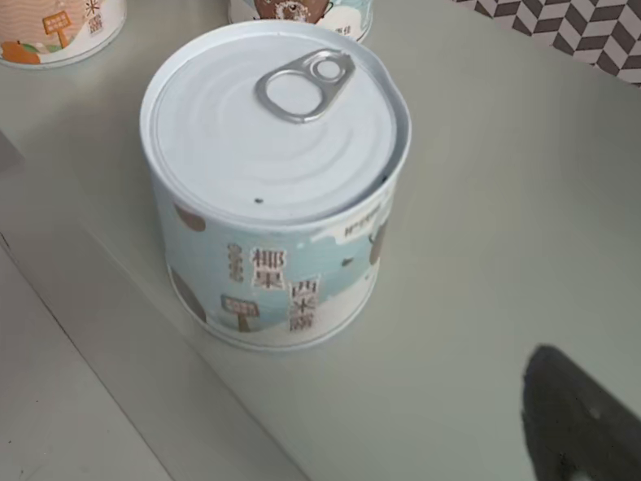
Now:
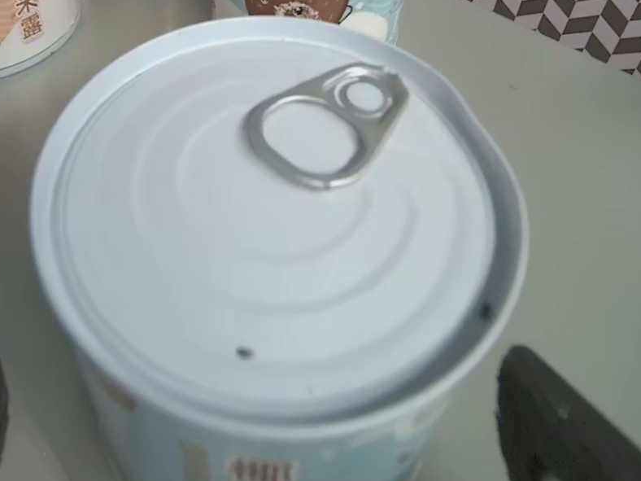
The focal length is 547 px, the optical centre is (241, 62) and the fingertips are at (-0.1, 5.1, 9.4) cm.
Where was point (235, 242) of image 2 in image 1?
[251, 150]
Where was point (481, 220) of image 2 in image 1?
[389, 135]
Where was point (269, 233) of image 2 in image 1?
[269, 146]
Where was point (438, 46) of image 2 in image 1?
[403, 28]
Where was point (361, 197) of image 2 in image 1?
[322, 126]
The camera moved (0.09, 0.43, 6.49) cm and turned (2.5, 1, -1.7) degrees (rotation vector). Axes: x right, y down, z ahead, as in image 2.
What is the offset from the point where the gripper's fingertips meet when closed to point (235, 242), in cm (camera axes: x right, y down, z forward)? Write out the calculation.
Match in image 1: (251, 150)
Lens distortion: small
With the camera's turn undone = (251, 150) rotated by (-2.5, -1, 1.7) degrees = (239, 175)
Parallax in y = 175 − 242 = -67 px
Pixels from centre = 175 − 62 = 113 px
Depth = (focal length × move down − pixels from centre × move ahead) / parallax = (547 × 0.43 − 113 × 6.49) / (-67) = (235.21 − 733.37) / (-67) = -498.16 / (-67) = 7.4 cm
Right of the camera = (x − centre x) × depth / focal length = (235 − 241) × 7.4 / 547 = -0.1 cm
Down from the camera = (y − centre y) × depth / focal length = (242 − 62) × 7.4 / 547 = 2.4 cm
Offset = (right, down, depth) − fingertips = (-0.1, 2.4, 7.4) − (-0.1, 5.1, 9.4) = (0.0, -2.7, -2.0) cm
Between the fingers? no
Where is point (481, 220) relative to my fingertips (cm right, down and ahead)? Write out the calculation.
Match in image 1: (389, 135)
Lens distortion: small
With the camera's turn undone = (389, 135) rotated by (-2.5, -1, 1.7) degrees = (377, 163)
Parallax in x = 377 − 481 = -104 px
Pixels from centre = 377 − 241 = 136 px
Depth = (focal length × move right − pixels from centre × move ahead) / parallax = (547 × 0.09 − 136 × 6.49) / (-104) = (49.23 − 882.64) / (-104) = -833.41 / (-104) = 8.0 cm
Right of the camera ≈ 3.5 cm
Down from the camera ≈ 2.1 cm
Offset = (right, down, depth) − fingertips = (3.5, 2.1, 8.0) − (-0.1, 5.1, 9.4) = (3.6, -3.0, -1.4) cm
Between the fingers? no
